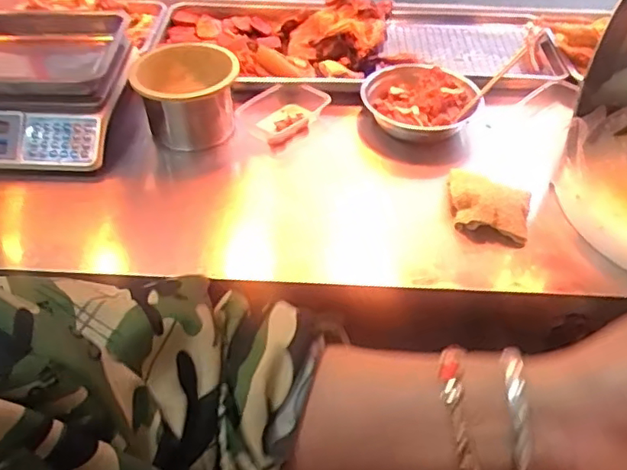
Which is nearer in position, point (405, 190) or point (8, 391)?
point (8, 391)

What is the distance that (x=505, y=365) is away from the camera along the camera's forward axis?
11.13 inches

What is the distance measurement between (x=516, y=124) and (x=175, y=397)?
1.08m

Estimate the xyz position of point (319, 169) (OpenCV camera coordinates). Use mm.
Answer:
(12, -124, 1100)

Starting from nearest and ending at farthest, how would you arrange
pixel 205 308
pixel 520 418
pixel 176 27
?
1. pixel 520 418
2. pixel 205 308
3. pixel 176 27

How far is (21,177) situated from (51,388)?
91.6 cm

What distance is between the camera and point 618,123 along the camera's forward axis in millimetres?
1036

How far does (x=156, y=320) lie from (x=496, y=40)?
1.27 meters

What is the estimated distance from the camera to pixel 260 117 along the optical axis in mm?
1164

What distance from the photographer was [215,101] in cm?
108.5

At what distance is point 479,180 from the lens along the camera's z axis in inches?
38.07

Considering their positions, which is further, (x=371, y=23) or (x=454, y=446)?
(x=371, y=23)

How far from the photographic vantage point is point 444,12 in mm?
1556

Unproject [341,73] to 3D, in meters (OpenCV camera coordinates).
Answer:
(0.061, -0.349, 1.263)

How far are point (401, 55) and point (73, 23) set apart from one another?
0.67 m

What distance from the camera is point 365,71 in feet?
4.18

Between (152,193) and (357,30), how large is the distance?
1.836 ft

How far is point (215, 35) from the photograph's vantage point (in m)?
1.35

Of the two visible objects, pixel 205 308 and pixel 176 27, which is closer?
pixel 205 308

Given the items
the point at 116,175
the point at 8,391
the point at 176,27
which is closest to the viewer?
the point at 8,391

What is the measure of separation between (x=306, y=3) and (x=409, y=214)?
0.65 meters

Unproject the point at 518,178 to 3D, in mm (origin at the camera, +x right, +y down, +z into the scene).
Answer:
(430, -118, 1226)

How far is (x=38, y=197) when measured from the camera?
1.03 m
